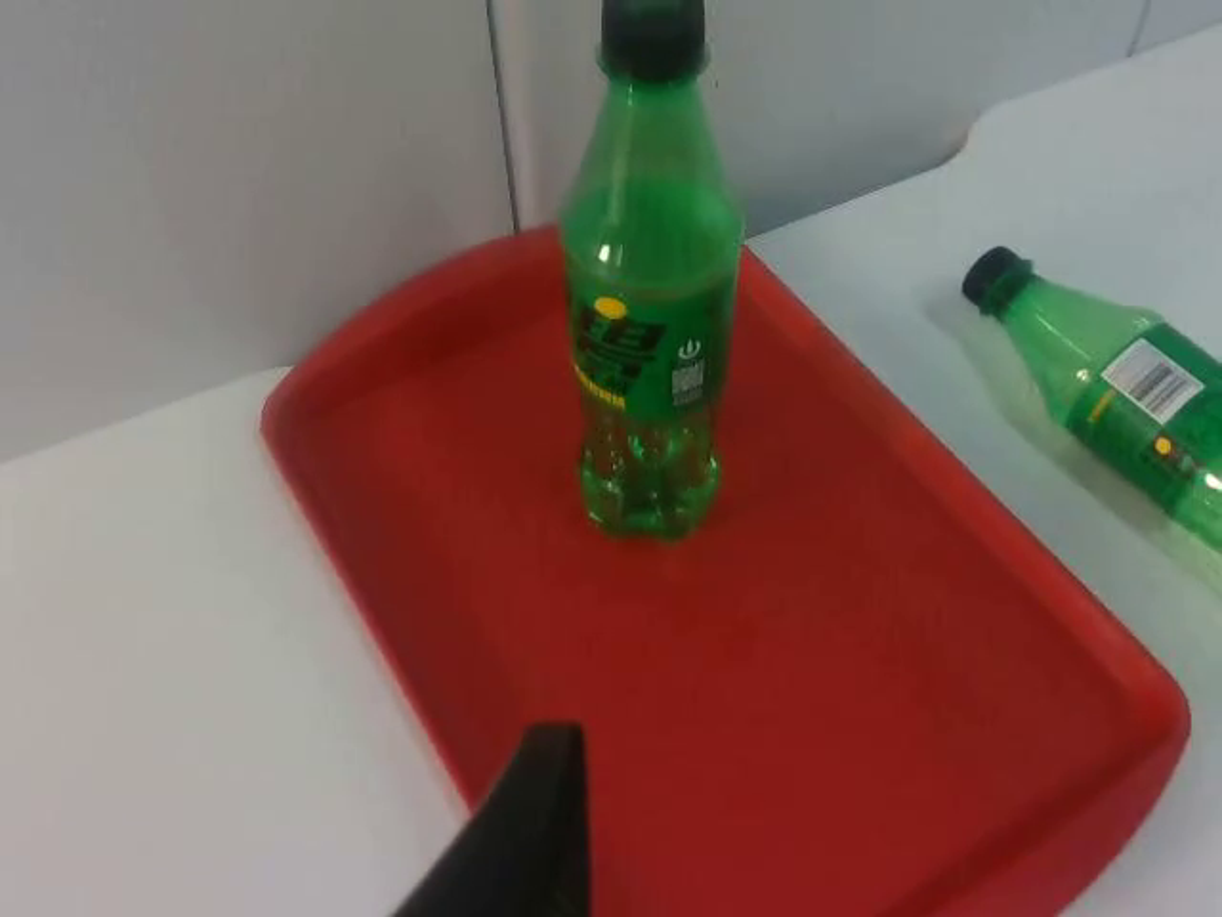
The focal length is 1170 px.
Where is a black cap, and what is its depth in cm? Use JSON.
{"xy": [653, 39], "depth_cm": 31.9}
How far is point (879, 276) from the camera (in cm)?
60.5
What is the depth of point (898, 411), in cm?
53.1
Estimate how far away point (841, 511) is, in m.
0.51
